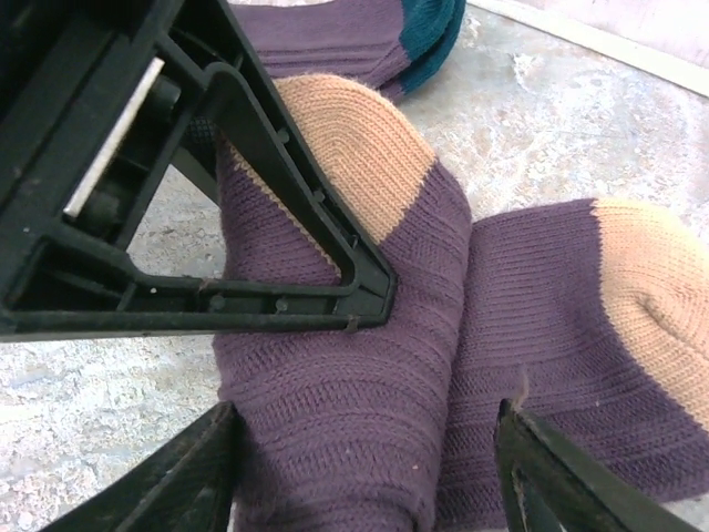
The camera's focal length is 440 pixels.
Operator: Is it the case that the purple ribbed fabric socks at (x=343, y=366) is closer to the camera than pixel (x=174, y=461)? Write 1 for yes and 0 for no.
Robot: 0
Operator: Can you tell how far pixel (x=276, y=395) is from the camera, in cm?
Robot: Roughly 8.9 centimeters.
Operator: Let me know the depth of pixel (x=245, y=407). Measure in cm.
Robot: The depth is 9.2 centimeters.
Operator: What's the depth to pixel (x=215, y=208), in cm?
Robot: Approximately 16.7 centimeters.
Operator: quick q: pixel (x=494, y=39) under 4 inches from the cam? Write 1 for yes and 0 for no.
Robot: 0
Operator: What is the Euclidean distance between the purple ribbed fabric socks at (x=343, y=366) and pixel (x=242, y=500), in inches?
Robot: Approximately 1.4 inches.
